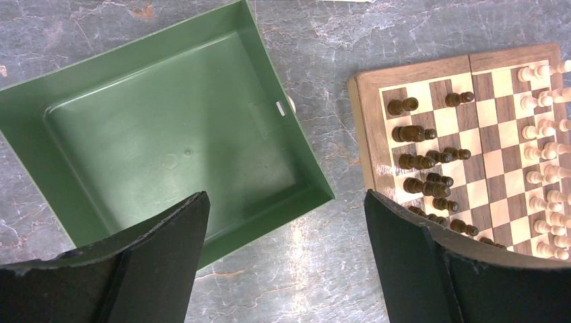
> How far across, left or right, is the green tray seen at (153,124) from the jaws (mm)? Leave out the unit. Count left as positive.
126
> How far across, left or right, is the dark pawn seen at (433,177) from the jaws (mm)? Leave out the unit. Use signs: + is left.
-158
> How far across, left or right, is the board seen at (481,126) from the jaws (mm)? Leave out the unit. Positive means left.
-225
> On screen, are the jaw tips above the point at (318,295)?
yes
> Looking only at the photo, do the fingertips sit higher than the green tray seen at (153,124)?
no
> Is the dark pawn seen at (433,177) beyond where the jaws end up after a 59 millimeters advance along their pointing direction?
yes
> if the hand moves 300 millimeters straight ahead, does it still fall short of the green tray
no
